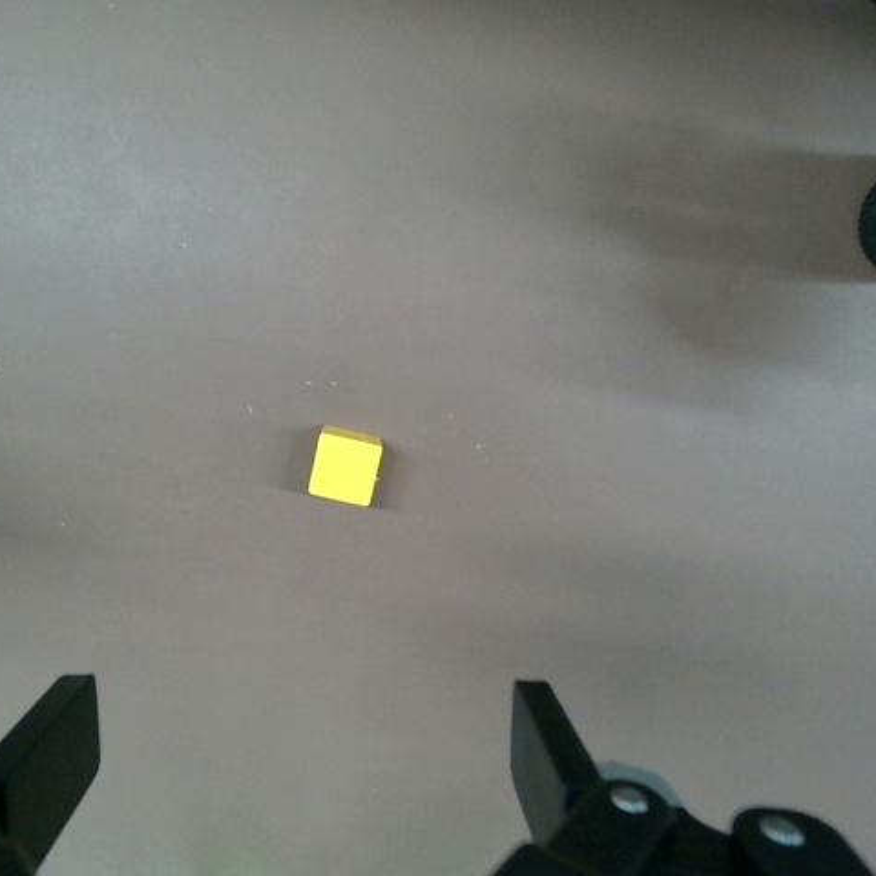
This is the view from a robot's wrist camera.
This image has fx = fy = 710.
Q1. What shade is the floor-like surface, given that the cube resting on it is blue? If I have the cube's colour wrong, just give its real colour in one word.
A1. Yellow

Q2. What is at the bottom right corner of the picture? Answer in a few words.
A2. A black gripper finger with screws

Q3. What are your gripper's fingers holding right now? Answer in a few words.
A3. Nothing, they're empty

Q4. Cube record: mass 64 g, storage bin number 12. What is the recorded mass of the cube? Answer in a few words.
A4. 64 g

Q5. Moving forward 0.17 m along where it's aimed, does the hand stay short of the block at pixel column 345, row 466?
A5. Yes

